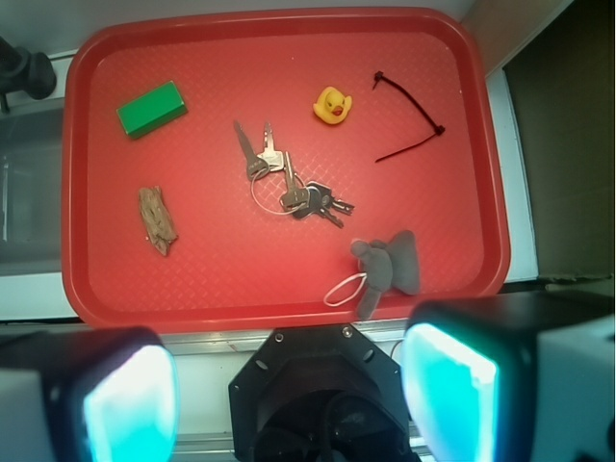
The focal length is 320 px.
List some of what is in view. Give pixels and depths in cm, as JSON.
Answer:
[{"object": "duck", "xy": [334, 104], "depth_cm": 29.1}, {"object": "tray", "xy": [86, 242], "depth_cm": 27.9}]

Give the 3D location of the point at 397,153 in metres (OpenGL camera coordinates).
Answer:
(0.099, 0.078, -0.299)

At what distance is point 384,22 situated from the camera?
29.8 centimetres

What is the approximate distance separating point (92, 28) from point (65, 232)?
0.205 m

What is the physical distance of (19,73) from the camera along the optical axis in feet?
0.900

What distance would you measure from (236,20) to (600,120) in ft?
1.057

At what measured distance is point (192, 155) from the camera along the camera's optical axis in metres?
0.290

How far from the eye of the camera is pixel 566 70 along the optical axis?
0.782ft

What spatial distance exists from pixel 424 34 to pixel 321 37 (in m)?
0.106

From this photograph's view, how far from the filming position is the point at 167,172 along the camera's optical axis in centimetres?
28.7

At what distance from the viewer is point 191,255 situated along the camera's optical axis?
28.2 centimetres

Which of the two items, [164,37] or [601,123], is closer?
[601,123]

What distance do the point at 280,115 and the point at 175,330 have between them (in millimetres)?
216

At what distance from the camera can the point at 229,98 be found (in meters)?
0.295

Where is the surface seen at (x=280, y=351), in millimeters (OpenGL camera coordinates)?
(-10, -100, -273)

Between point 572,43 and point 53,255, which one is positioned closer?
point 572,43

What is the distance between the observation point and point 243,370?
27.1cm

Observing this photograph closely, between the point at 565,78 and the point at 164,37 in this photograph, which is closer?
the point at 565,78
